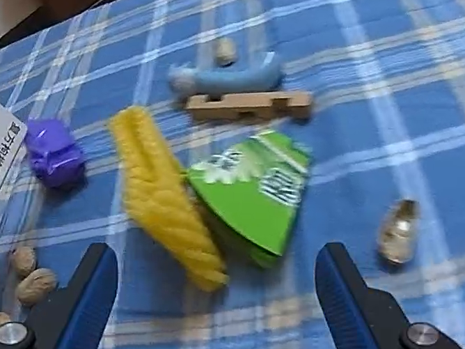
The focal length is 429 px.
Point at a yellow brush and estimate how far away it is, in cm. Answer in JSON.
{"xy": [167, 208], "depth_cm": 16.2}
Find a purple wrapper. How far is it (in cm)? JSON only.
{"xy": [54, 153], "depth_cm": 25.3}
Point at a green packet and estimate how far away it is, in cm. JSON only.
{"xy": [257, 191], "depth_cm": 18.5}
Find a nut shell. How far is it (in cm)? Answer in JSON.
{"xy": [399, 229], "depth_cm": 16.4}
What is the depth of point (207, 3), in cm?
35.9
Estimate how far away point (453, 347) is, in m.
0.069
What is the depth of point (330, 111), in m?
0.229
